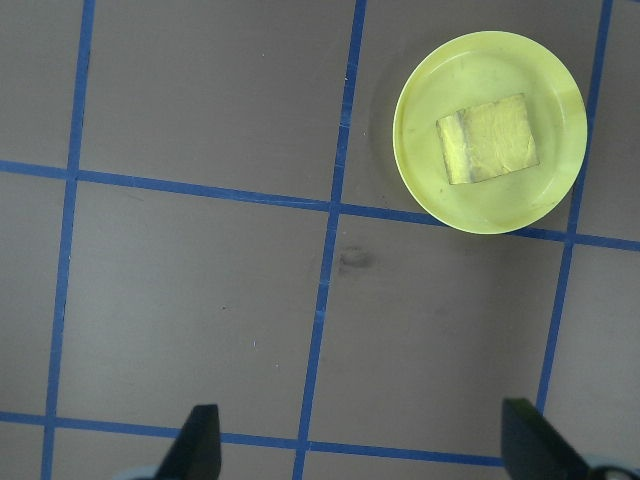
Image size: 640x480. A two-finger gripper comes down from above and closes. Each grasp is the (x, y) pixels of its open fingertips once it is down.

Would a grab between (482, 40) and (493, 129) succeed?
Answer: No

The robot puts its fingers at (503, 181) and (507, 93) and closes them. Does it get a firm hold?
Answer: Yes

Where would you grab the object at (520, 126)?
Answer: [[474, 92], [485, 192]]

